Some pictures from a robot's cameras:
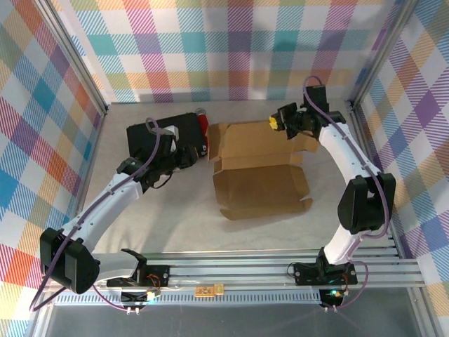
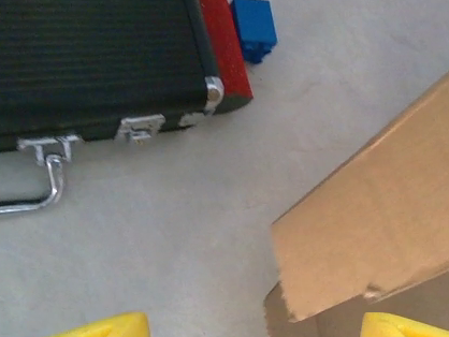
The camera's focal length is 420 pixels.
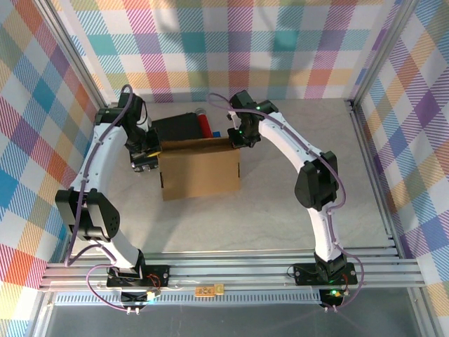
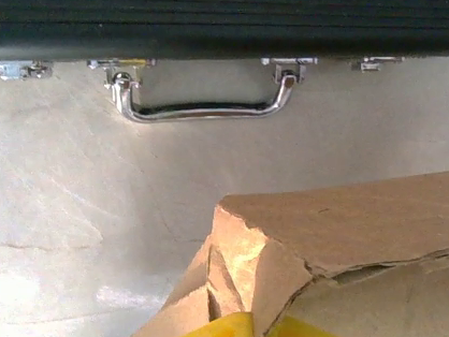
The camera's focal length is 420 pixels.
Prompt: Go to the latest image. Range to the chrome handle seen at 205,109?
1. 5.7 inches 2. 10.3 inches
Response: 2

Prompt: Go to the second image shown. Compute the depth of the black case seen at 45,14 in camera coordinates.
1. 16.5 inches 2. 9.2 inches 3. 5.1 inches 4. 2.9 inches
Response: 2

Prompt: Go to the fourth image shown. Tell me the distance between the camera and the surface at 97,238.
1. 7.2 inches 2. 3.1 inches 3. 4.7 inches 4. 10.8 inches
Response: 4

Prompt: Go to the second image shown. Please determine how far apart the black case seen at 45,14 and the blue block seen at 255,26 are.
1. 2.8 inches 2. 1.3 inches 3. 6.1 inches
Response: 3

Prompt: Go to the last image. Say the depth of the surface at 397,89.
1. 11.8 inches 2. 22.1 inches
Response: 1

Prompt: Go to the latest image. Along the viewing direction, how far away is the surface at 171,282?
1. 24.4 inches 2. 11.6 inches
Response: 2

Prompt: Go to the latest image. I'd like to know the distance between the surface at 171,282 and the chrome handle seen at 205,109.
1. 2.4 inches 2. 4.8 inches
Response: 2

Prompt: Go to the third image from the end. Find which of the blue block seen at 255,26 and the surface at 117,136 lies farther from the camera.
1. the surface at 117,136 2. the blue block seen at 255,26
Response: 2

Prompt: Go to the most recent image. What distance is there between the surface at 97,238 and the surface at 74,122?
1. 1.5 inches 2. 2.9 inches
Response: 2

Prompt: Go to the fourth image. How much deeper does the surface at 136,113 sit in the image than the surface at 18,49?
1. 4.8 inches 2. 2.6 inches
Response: 2

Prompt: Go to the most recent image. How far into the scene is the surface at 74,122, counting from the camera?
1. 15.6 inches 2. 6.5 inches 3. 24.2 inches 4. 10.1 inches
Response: 4

